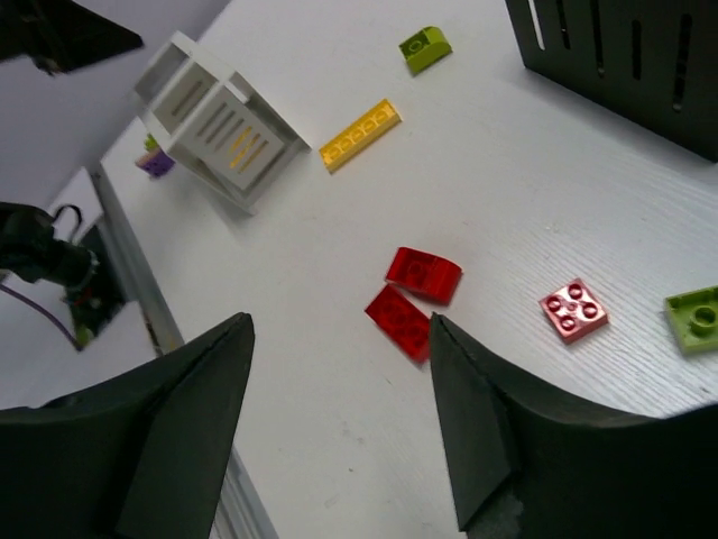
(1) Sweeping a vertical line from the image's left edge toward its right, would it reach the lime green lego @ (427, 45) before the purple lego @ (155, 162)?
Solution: no
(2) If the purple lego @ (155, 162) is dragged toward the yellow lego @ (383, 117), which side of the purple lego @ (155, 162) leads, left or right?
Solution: right
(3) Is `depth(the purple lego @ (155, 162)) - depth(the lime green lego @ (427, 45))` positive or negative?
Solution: positive
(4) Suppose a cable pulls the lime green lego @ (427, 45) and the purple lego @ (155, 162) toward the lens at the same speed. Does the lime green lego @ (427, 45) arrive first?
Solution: yes
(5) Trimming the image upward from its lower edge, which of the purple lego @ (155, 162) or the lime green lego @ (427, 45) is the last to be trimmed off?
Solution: the lime green lego
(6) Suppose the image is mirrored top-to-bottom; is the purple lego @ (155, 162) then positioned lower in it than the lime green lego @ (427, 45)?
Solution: no
